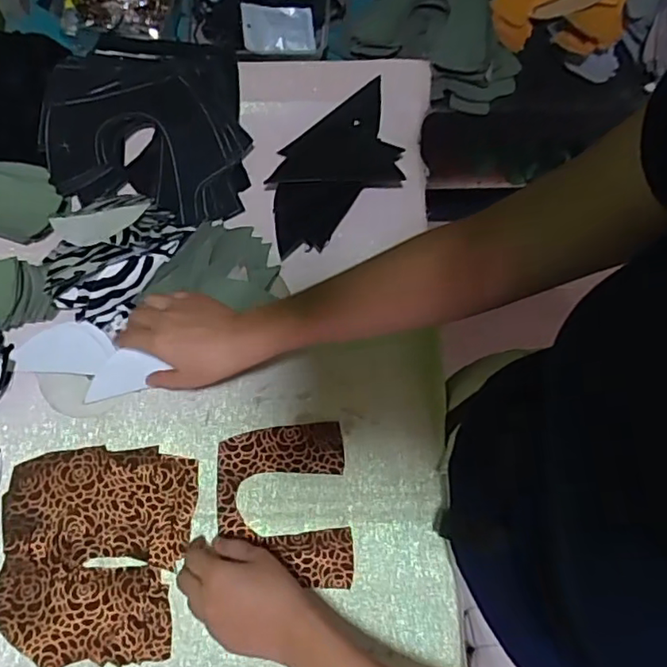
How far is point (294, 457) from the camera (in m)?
0.54
